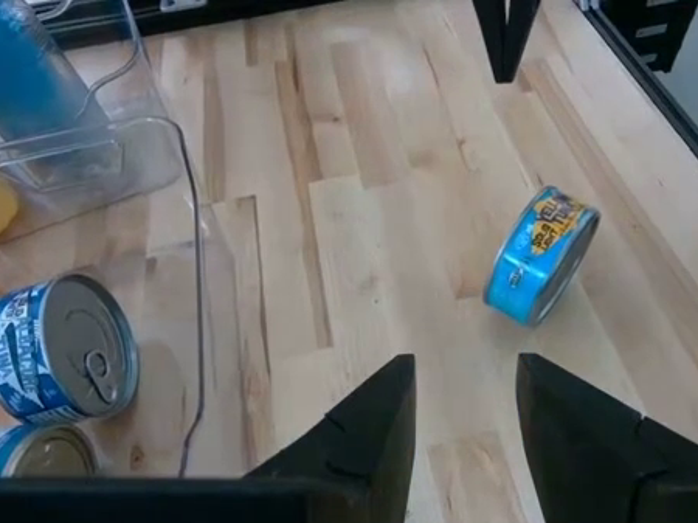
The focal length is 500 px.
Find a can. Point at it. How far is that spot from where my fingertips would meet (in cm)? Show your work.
Where the fingertips would meet: pixel (470, 371), depth ≈ 11.0 cm
Can: pixel (545, 255), depth ≈ 27.4 cm
Ahead = object depth - fingertip depth = 27.4 - 11.0 = 16.4 cm
Right of the fingertips ≈ 5.6 cm
Down from the fingertips ≈ -3.4 cm
Straight-line distance = √(ahead² + right² + down²) = √(16.4² + 5.6² + (-3.4)²) = 17.7 cm
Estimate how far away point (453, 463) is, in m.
0.292
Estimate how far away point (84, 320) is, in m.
0.291
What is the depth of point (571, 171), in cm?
41.4
